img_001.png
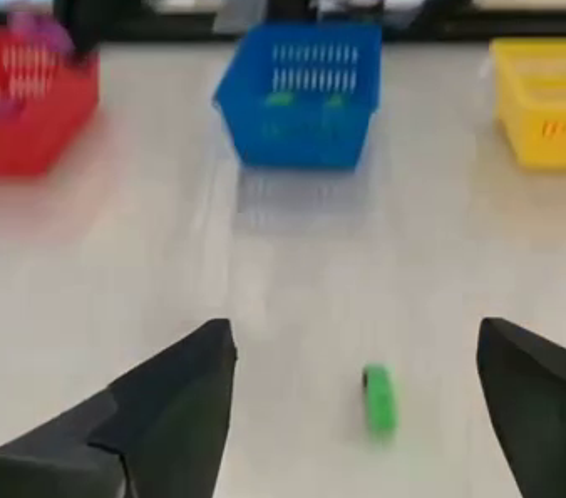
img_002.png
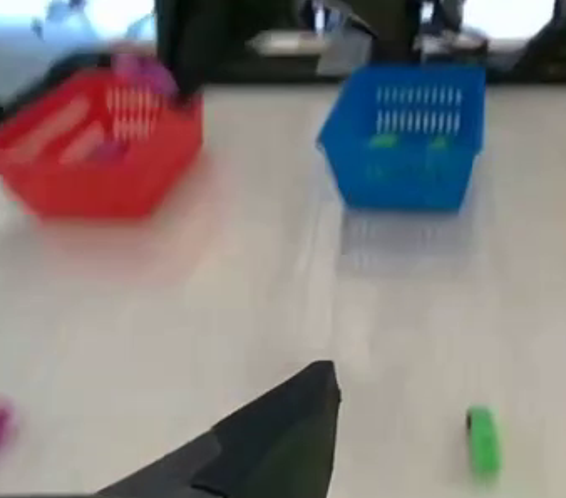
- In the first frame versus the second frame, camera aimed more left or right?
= right
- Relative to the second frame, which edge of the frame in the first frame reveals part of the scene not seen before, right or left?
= right
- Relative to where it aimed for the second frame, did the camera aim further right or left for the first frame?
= right
